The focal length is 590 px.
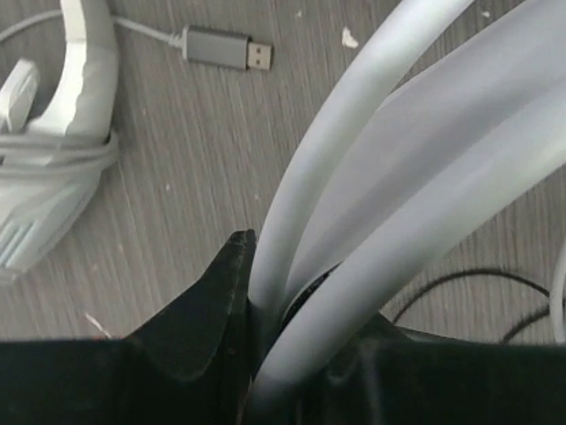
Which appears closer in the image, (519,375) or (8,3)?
(519,375)

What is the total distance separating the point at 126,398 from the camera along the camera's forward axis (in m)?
0.033

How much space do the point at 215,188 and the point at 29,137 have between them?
106 millimetres

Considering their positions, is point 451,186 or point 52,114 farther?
point 52,114

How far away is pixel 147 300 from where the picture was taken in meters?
0.365

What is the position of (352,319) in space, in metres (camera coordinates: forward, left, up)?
(0.075, -0.009, -0.014)

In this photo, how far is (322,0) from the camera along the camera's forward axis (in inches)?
10.89

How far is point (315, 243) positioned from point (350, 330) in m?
0.025

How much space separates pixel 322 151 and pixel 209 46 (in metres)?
0.218

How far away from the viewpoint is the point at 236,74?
30.1 cm

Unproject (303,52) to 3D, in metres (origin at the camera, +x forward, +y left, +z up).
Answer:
(0.287, -0.010, 0.080)

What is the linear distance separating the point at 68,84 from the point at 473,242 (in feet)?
0.685

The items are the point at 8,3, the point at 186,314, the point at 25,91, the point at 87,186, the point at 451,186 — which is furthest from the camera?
the point at 8,3

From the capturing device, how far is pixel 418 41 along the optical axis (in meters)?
0.083

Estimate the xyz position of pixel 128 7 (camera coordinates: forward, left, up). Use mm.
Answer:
(305, 82, 109)

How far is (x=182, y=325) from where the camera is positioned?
89mm

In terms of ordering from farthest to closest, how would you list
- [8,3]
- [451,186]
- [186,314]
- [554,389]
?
[8,3], [186,314], [451,186], [554,389]

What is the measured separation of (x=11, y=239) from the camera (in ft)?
0.899

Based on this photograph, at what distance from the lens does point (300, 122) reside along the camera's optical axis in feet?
0.986

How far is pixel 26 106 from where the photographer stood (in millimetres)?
256

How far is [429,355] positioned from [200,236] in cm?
31.1

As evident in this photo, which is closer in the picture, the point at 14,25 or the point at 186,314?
the point at 186,314
